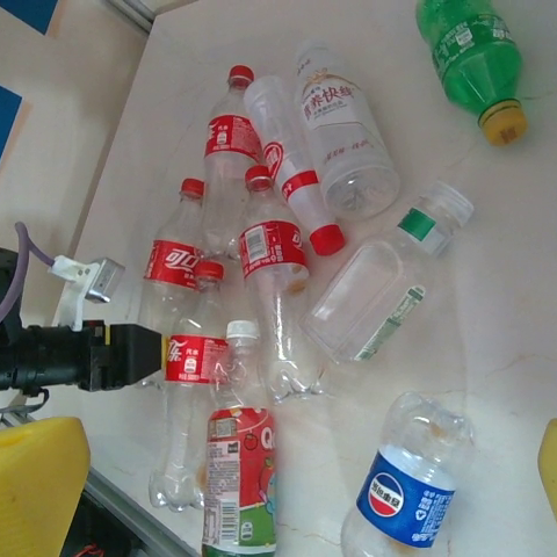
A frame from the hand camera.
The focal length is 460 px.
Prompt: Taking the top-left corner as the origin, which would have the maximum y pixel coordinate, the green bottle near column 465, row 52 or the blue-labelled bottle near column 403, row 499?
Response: the blue-labelled bottle

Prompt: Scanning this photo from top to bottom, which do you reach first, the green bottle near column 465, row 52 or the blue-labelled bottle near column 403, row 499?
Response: the green bottle

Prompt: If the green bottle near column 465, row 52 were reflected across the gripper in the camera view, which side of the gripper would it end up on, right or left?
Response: left

